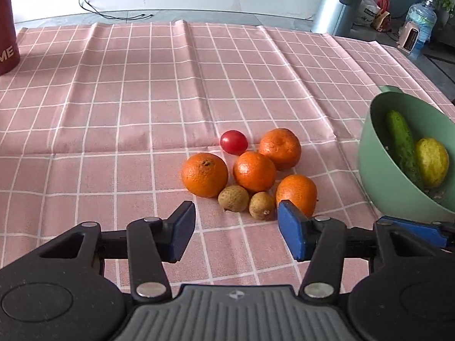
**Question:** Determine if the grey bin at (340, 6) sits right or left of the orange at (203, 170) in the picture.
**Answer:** right

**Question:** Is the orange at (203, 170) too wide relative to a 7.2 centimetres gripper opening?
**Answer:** no

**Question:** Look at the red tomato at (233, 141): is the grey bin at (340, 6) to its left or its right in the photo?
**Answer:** right

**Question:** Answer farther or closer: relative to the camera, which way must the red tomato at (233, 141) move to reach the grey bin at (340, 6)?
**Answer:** farther

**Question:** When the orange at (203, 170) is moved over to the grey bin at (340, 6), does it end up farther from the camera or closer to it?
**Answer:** farther

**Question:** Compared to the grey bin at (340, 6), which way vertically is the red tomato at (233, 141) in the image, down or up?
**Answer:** down

